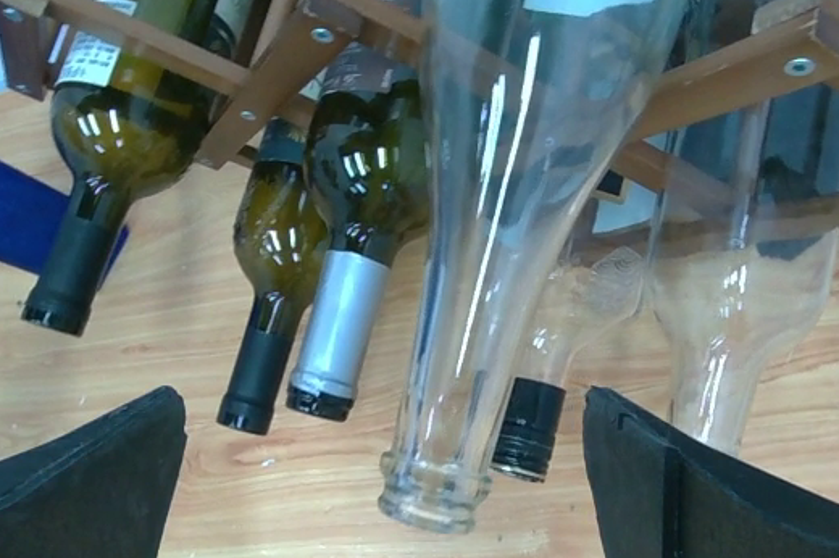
<question>Say the dark bottle near <281, 228> is blown rightward. Does it drift toward the middle or the edge of the image?
a) the middle
b) the edge</question>
<answer>a) the middle</answer>
<question>If you edit the photo so the wine bottle near <128, 108> and the dark bottle near <281, 228> trade places, would the dark bottle near <281, 228> then be on the right or left of the wine bottle near <128, 108>?
a) left
b) right</question>
<answer>a) left</answer>
<question>Which image direction, left or right, takes a centred tool toward the wine bottle near <128, 108>?
a) right
b) left</question>
<answer>b) left</answer>
